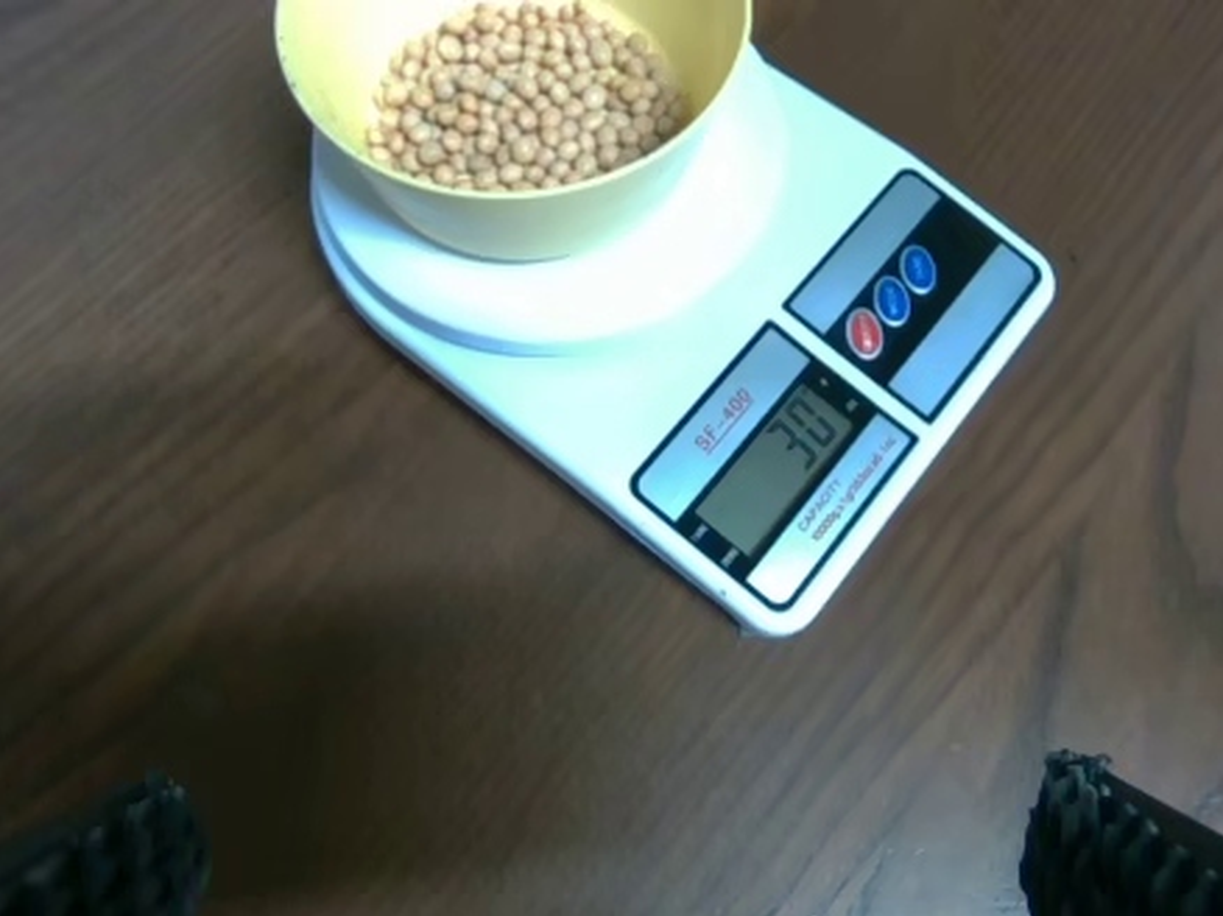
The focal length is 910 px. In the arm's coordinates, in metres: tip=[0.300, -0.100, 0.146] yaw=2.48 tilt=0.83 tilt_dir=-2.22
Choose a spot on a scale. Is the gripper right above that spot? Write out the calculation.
Scale: at (741, 364)
Where the gripper would land: (619, 848)
Offset right in the picture ≈ 0.034 m
Offset up in the picture ≈ 0.129 m
Picture right, in the arm's axes = (cos(yaw), sin(yaw)) = (cos(2.48), sin(2.48)) = (-0.789, 0.614)
Picture up, in the arm's axes = (-sin(yaw), cos(yaw)) = (-0.614, -0.789)
Move = offset right × picture right + offset up × picture up = 0.034 × (-0.789, 0.614) + 0.129 × (-0.614, -0.789) = (-0.106, -0.081) m
Goal = tip + move = (0.300, -0.100) + (-0.106, -0.081) = (0.194, -0.181) m
Length of the move = √((-0.106)² + (-0.081)²) = 0.133 m
Lined up (within 0.02 m)? 0.133 ≥ 0.02, so no
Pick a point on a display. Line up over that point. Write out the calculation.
Display: at (777, 464)
Where the gripper would land: (619, 848)
Offset right in the picture ≈ 0.043 m
Offset up in the picture ≈ 0.099 m
Picture right, in the arm's axes = (cos(yaw), sin(yaw)) = (cos(2.48), sin(2.48)) = (-0.789, 0.614)
Picture up, in the arm's axes = (-sin(yaw), cos(yaw)) = (-0.614, -0.789)
Move = offset right × picture right + offset up × picture up = 0.043 × (-0.789, 0.614) + 0.099 × (-0.614, -0.789) = (-0.095, -0.052) m
Goal = tip + move = (0.300, -0.100) + (-0.095, -0.052) = (0.205, -0.152) m
Length of the move = √((-0.095)² + (-0.052)²) = 0.108 m
Lined up to begin with (within 0.02 m)? 0.108 ≥ 0.02, so no
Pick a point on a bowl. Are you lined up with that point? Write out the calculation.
Bowl: at (543, 224)
Where the gripper would land: (619, 848)
Offset right in the picture ≈ -0.020 m
Offset up in the picture ≈ 0.141 m
Picture right, in the arm's axes = (cos(yaw), sin(yaw)) = (cos(2.48), sin(2.48)) = (-0.789, 0.614)
Picture up, in the arm's axes = (-sin(yaw), cos(yaw)) = (-0.614, -0.789)
Move = offset right × picture right + offset up × picture up = -0.020 × (-0.789, 0.614) + 0.141 × (-0.614, -0.789) = (-0.071, -0.124) m
Goal = tip + move = (0.300, -0.100) + (-0.071, -0.124) = (0.229, -0.224) m
Length of the move = √((-0.071)² + (-0.124)²) = 0.143 m
Lined up (within 0.02 m)? 0.143 ≥ 0.02, so no
